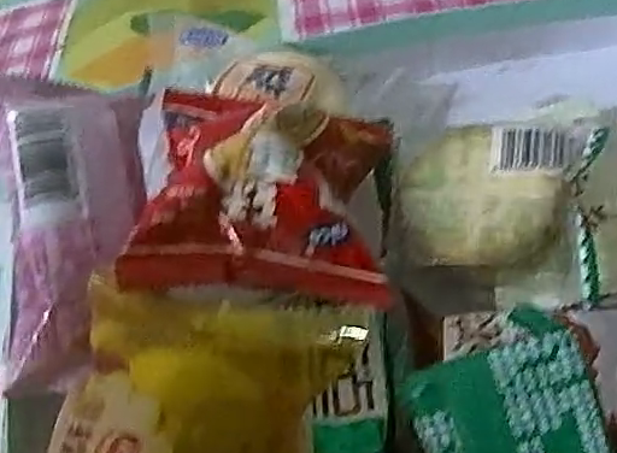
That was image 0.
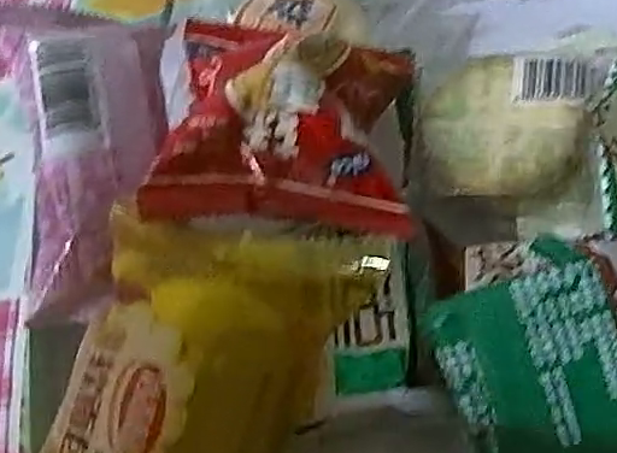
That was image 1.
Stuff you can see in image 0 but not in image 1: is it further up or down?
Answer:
Up.
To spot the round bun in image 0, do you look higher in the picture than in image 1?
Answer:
No.
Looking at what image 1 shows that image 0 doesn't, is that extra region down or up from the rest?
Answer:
Down.
